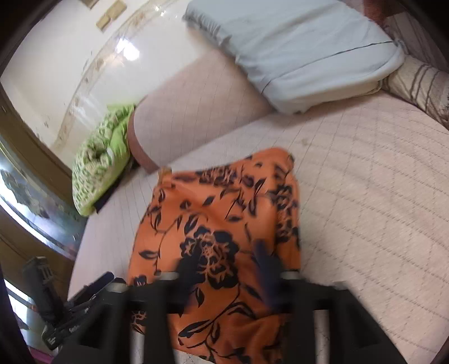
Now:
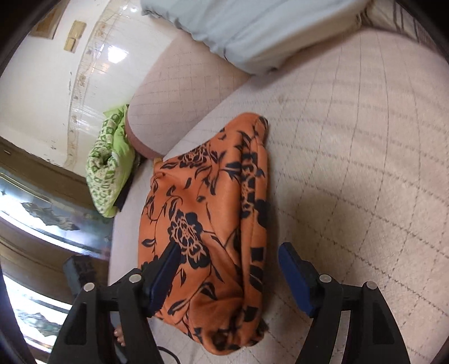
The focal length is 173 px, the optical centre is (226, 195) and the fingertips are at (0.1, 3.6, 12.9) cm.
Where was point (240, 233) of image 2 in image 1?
[276, 257]
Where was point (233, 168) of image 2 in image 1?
[271, 196]
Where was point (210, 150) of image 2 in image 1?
[243, 174]
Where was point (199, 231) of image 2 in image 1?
[233, 250]
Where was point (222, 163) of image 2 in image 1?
[261, 190]
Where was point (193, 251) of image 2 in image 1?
[215, 271]
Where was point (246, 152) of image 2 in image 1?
[279, 184]
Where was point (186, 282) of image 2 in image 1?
[206, 302]
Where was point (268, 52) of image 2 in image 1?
[307, 98]
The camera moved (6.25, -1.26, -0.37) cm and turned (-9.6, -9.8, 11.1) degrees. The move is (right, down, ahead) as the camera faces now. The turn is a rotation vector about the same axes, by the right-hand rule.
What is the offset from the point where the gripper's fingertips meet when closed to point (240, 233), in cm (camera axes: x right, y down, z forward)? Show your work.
Match in image 1: (276, 257)
Lens distortion: small
Without the rotation = (276, 257) rotated by (9.6, 9.8, -11.1) degrees = (316, 215)
Parallax in x = 316 − 240 = 76 px
Pixels from centre = 316 − 226 = 90 px
Depth = (focal length × move right − pixels from centre × move ahead) ÷ parallax = (173 × 6.25 − 90 × (-0.37)) ÷ 76 = (1081.25 − (-33.3)) ÷ 76 = 1114.55 ÷ 76 = 14.7 cm
Right of the camera = (x − centre x) × depth ÷ focal length = (240 − 226) × 14.7 ÷ 173 = 1.2 cm
Down from the camera = (y − centre y) × depth ÷ focal length = (233 − 195) × 14.7 ÷ 173 = 3.2 cm
Offset = (right, down, depth) − fingertips = (1.2, 3.2, 14.7) − (0.1, 3.6, 12.9) = (1.1, -0.4, 1.8) cm
Is that point where the fingertips would close? no
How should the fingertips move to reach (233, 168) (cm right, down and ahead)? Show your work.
Match in image 1: (271, 196)
Lens distortion: small
Without the rotation = (271, 196) rotated by (9.6, 9.8, -11.1) degrees = (302, 154)
Parallax in x = 302 − 233 = 69 px
Pixels from centre = 302 − 226 = 76 px
Depth = (focal length × move right − pixels from centre × move ahead) ÷ parallax = (173 × 6.25 − 76 × (-0.37)) ÷ 69 = (1081.25 − (-28.12)) ÷ 69 = 1109.37 ÷ 69 = 16.1 cm
Right of the camera = (x − centre x) × depth ÷ focal length = (233 − 226) × 16.1 ÷ 173 = 0.7 cm
Down from the camera = (y − centre y) × depth ÷ focal length = (168 − 195) × 16.1 ÷ 173 = -2.5 cm
Offset = (right, down, depth) − fingertips = (0.7, -2.5, 16.1) − (0.1, 3.6, 12.9) = (0.6, -6.1, 3.2) cm
Is that point where the fingertips would close? no
